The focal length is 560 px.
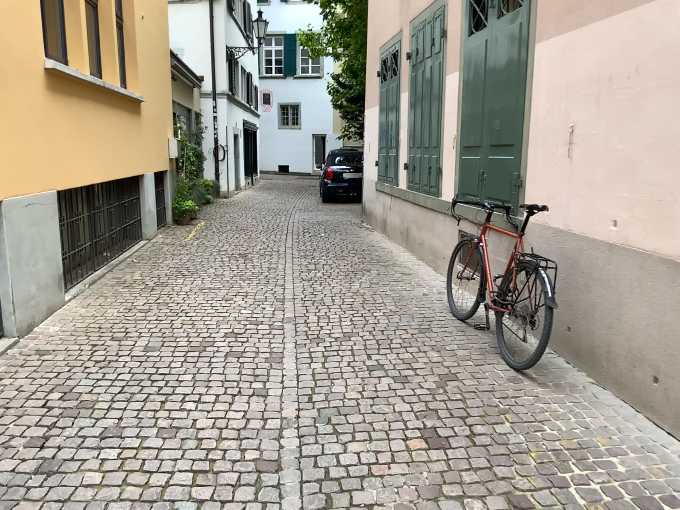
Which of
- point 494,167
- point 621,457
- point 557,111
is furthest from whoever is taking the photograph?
point 494,167

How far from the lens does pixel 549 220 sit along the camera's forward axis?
13.2ft

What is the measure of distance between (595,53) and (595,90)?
0.75 ft

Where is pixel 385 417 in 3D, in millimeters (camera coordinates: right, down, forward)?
(281, 894, 3119)

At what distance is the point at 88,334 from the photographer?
4.33 meters

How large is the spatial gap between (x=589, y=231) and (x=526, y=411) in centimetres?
121

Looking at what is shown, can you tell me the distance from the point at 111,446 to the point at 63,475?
0.28 metres

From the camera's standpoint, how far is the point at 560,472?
2.55 m

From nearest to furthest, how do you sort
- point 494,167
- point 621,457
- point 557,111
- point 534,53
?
point 621,457
point 557,111
point 534,53
point 494,167

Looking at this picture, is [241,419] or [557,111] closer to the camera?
[241,419]

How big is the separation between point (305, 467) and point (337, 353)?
4.86ft

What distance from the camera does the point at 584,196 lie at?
3564 millimetres

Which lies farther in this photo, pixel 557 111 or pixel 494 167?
pixel 494 167

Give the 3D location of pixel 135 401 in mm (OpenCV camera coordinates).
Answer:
(-1142, 838, 3242)

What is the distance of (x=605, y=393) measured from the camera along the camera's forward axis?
334 cm

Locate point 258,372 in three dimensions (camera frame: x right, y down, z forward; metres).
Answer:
(-0.51, 0.77, 3.73)

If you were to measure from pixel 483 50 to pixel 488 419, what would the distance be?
335 centimetres

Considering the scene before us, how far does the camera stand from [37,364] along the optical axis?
3717 mm

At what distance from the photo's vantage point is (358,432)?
9.68 feet

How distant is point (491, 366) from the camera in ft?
12.4

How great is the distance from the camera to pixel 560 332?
387 centimetres

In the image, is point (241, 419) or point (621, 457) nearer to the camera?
point (621, 457)

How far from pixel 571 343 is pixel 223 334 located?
253 cm
